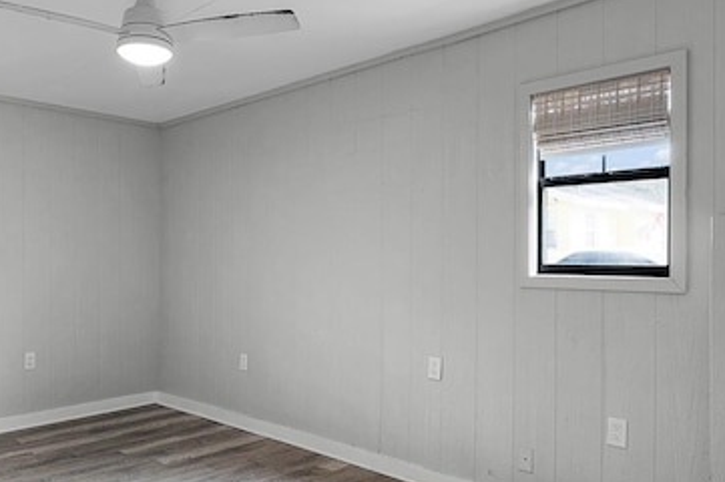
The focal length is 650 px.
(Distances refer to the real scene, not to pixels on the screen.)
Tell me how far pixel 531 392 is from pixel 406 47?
6.64 ft

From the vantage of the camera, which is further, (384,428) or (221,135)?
(221,135)

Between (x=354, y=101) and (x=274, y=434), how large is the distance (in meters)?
2.40

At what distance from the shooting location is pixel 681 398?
2935 millimetres

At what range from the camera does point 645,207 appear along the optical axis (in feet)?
10.3

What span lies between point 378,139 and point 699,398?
216 cm

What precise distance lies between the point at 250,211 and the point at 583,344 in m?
2.61

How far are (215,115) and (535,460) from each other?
136 inches

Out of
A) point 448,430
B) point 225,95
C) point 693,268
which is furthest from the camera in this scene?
point 225,95

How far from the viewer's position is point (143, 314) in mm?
5463

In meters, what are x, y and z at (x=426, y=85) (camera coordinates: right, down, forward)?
(0.34, -0.88, 3.84)

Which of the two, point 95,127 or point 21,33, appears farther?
point 95,127

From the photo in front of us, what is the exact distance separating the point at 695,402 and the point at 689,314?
0.36 metres

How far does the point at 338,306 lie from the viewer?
4282mm

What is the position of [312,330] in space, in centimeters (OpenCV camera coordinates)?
(-36, 62, 445)

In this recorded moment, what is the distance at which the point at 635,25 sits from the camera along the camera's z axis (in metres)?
3.13

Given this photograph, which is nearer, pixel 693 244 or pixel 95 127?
pixel 693 244

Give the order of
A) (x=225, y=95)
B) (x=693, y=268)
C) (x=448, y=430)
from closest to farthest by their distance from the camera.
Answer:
(x=693, y=268) < (x=448, y=430) < (x=225, y=95)

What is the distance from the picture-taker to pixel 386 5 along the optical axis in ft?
10.6

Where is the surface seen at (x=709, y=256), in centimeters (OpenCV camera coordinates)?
(138, 7, 290)

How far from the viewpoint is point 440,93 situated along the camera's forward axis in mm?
3773

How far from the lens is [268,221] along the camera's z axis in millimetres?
4754

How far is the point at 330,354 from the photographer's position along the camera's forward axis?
4327 millimetres
